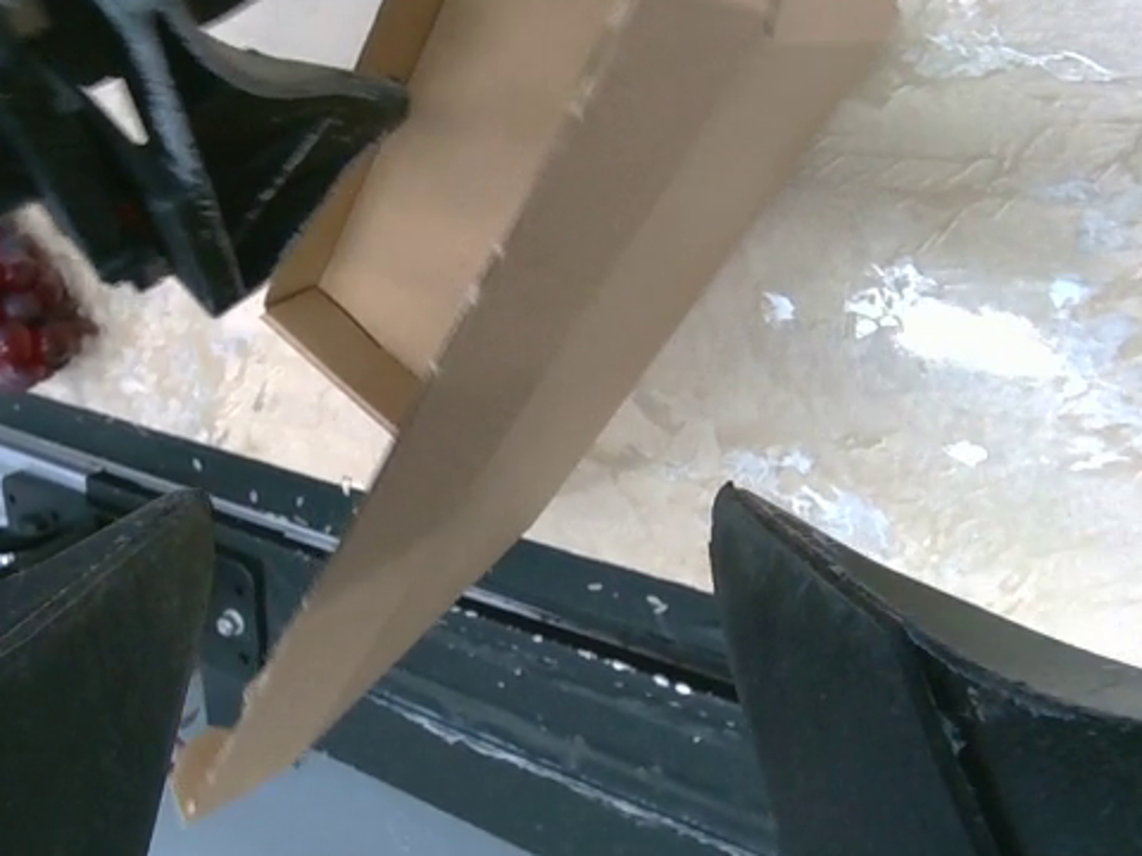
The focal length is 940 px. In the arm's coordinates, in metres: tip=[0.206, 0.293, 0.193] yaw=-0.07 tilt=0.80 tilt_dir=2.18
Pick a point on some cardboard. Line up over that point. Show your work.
Cardboard: at (624, 51)
Spot straight below the gripper: (776, 318)
Offset right in the picture: about 0.030 m, after correcting for the viewing angle (in raw pixels, the point is left of the landing spot)
Offset up in the picture: about 0.067 m
Picture right, in the arm's axes = (cos(yaw), sin(yaw)) = (cos(-0.07), sin(-0.07)) = (0.998, -0.070)
Picture up, in the arm's axes = (-sin(yaw), cos(yaw)) = (0.070, 0.998)
Move = offset right * picture right + offset up * picture up = 0.030 * (0.998, -0.070) + 0.067 * (0.070, 0.998) = (0.035, 0.065) m
Goal = tip + move = (0.206, 0.293) + (0.035, 0.065) = (0.241, 0.358) m
Length of the move = sqrt(0.035^2 + 0.065^2) = 0.074 m
Already lined up (within 0.02 m)? 0.074 >= 0.02, so no
